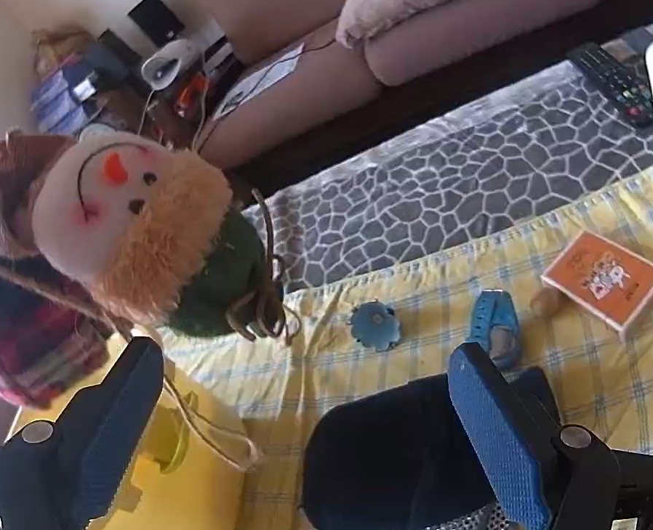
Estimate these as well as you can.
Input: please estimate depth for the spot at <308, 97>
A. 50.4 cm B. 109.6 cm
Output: B.
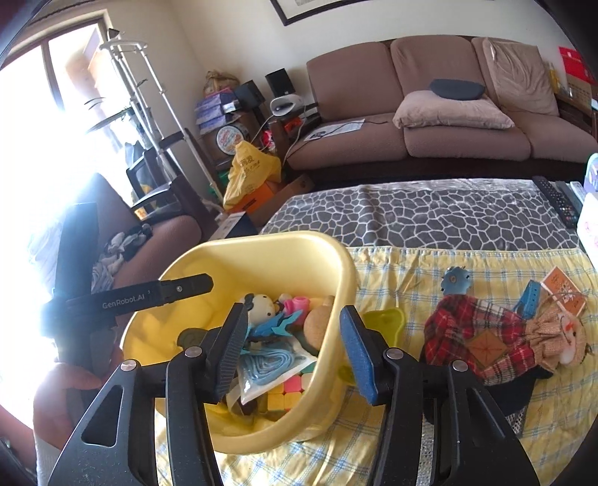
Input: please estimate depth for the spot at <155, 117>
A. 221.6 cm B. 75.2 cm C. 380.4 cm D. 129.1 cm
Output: D.
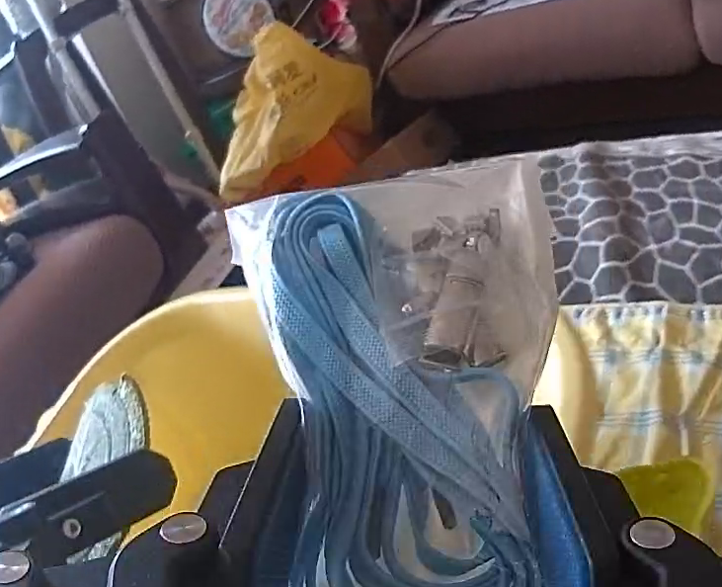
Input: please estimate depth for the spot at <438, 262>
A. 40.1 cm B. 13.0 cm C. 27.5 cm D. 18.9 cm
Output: B.
